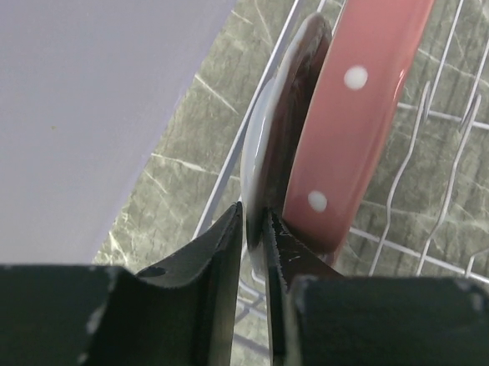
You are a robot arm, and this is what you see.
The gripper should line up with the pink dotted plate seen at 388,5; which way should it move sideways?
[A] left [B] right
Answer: [B]
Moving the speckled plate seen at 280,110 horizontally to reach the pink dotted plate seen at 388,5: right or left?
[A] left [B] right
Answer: [B]
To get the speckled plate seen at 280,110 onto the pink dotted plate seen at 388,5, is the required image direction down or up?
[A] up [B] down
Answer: [A]
